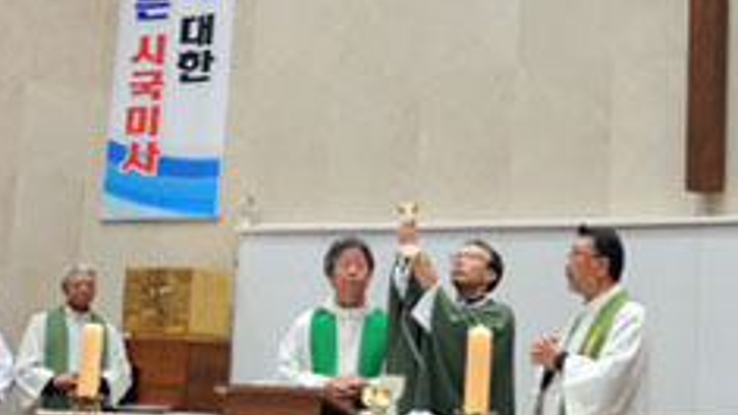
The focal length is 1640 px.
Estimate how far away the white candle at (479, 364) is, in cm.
537.1
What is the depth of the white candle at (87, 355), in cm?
606.2
